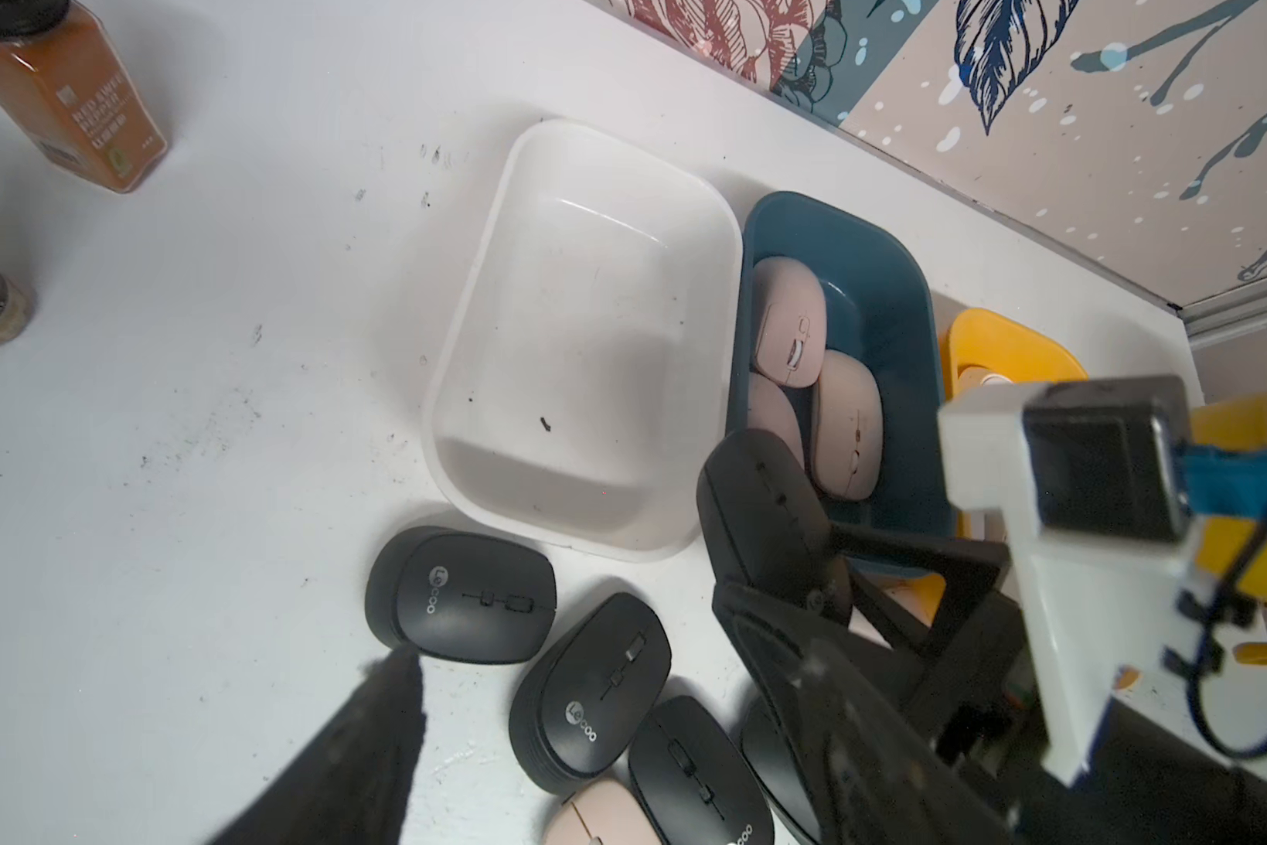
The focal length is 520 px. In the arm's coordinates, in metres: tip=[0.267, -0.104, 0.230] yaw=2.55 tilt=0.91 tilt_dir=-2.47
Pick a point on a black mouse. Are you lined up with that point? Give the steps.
Black mouse: at (754, 504)
Going straight down, the gripper lands at: (471, 621)
Gap right in the image ≈ 0.093 m
Gap up in the image ≈ 0.043 m
Image right, in the arm's axes = (cos(yaw), sin(yaw)) = (cos(2.55), sin(2.55)) = (-0.830, 0.558)
Image up, in the arm's axes = (-sin(yaw), cos(yaw)) = (-0.558, -0.830)
Move = gap right · image right + gap up · image up = 0.093 · (-0.830, 0.558) + 0.043 · (-0.558, -0.830) = (-0.101, 0.016) m
Target = tip + move = (0.267, -0.104) + (-0.101, 0.016) = (0.166, -0.088) m
Length of the move = √((-0.101)² + 0.016²) = 0.102 m
Lined up (within 0.02 m)? 0.102 ≥ 0.02, so no
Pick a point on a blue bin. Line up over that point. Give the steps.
Blue bin: at (833, 239)
Going straight down, the gripper lands at: (471, 621)
Gap right in the image ≈ 0.255 m
Gap up in the image ≈ 0.257 m
Image right, in the arm's axes = (cos(yaw), sin(yaw)) = (cos(2.55), sin(2.55)) = (-0.830, 0.558)
Image up, in the arm's axes = (-sin(yaw), cos(yaw)) = (-0.558, -0.830)
Move = gap right · image right + gap up · image up = 0.255 · (-0.830, 0.558) + 0.257 · (-0.558, -0.830) = (-0.355, -0.071) m
Target = tip + move = (0.267, -0.104) + (-0.355, -0.071) = (-0.088, -0.175) m
Length of the move = √((-0.355)² + (-0.071)²) = 0.362 m
Already lined up (within 0.02 m)? 0.362 ≥ 0.02, so no
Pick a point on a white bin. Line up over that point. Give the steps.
White bin: at (577, 333)
Going straight down, the gripper lands at: (471, 621)
Gap right in the image ≈ 0.058 m
Gap up in the image ≈ 0.168 m
Image right, in the arm's axes = (cos(yaw), sin(yaw)) = (cos(2.55), sin(2.55)) = (-0.830, 0.558)
Image up, in the arm's axes = (-sin(yaw), cos(yaw)) = (-0.558, -0.830)
Move = gap right · image right + gap up · image up = 0.058 · (-0.830, 0.558) + 0.168 · (-0.558, -0.830) = (-0.142, -0.107) m
Target = tip + move = (0.267, -0.104) + (-0.142, -0.107) = (0.125, -0.211) m
Length of the move = √((-0.142)² + (-0.107)²) = 0.178 m
Already lined up (within 0.02 m)? 0.178 ≥ 0.02, so no
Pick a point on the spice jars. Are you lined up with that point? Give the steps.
Spice jars: at (63, 86)
Going straight down, the gripper lands at: (471, 621)
Gap right in the image ≈ -0.207 m
Gap up in the image ≈ 0.211 m
Image right, in the arm's axes = (cos(yaw), sin(yaw)) = (cos(2.55), sin(2.55)) = (-0.830, 0.558)
Image up, in the arm's axes = (-sin(yaw), cos(yaw)) = (-0.558, -0.830)
Move = gap right · image right + gap up · image up = -0.207 · (-0.830, 0.558) + 0.211 · (-0.558, -0.830) = (0.054, -0.291) m
Target = tip + move = (0.267, -0.104) + (0.054, -0.291) = (0.321, -0.395) m
Length of the move = √(0.054² + (-0.291)²) = 0.296 m
Lined up (within 0.02 m)? 0.296 ≥ 0.02, so no
